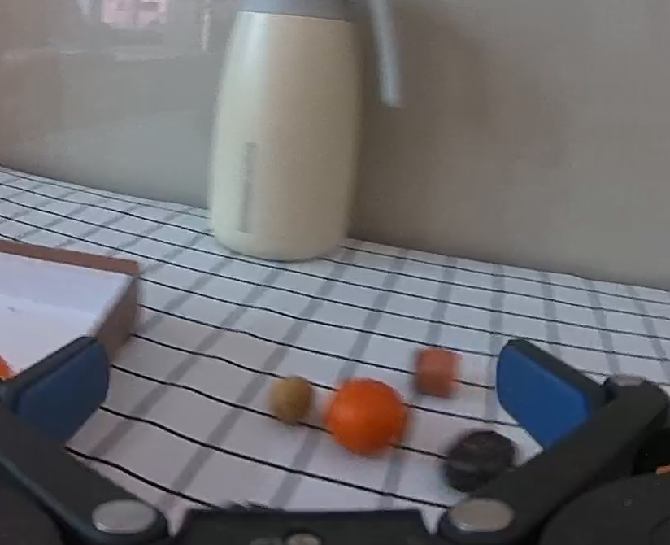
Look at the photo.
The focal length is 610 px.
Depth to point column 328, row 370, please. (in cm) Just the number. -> 39
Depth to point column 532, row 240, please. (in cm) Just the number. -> 59
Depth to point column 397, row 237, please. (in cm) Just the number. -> 63
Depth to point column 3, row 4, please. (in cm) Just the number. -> 66
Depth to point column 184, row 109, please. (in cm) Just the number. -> 64
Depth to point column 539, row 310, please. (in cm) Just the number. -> 50
